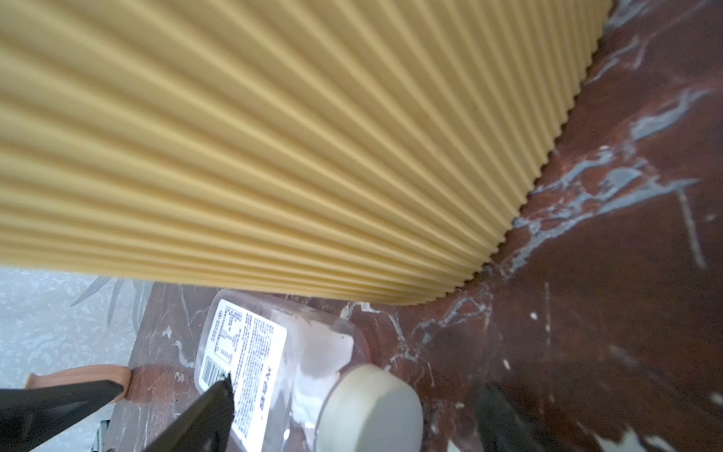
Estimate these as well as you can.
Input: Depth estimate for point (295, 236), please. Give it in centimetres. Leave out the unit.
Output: 6.2
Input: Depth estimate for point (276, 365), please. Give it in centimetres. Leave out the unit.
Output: 12.0
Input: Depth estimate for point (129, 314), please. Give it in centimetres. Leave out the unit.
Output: 59.7
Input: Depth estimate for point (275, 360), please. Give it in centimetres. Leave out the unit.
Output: 12.2
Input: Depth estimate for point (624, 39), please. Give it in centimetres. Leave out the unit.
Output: 10.5
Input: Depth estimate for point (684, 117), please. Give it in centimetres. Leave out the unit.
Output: 8.8
